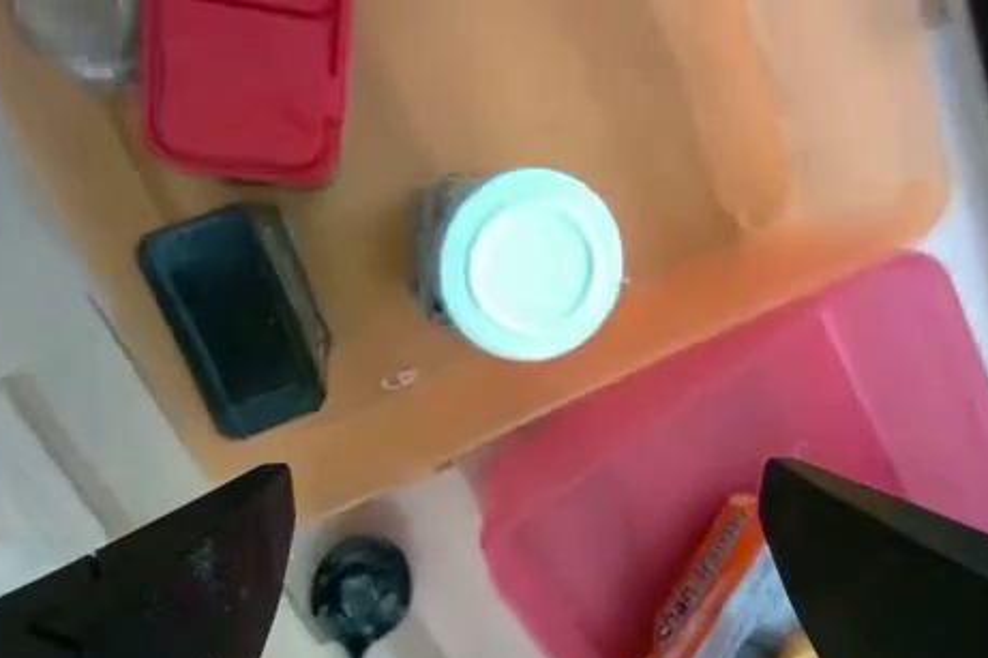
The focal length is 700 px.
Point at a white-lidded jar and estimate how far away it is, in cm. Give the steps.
Position in the image: (532, 262)
Opposite edges: (517, 168), (517, 361)
Apparent span = 361 - 168 = 193 px
True span: about 4.5 cm
Depth = focal length * true span / apparent span = 700 * 4.5 / 193 = 16.3 cm
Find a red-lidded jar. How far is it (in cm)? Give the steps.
Position in the image: (247, 86)
Opposite edges: (142, 93), (346, 93)
Apparent span = 346 - 142 = 204 px
True span: about 4.8 cm
Depth = focal length * true span / apparent span = 700 * 4.8 / 204 = 16.5 cm
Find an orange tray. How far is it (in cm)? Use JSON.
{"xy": [740, 129], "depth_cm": 27.6}
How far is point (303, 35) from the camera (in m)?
0.167
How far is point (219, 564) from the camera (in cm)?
8.1
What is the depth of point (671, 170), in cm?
27.5
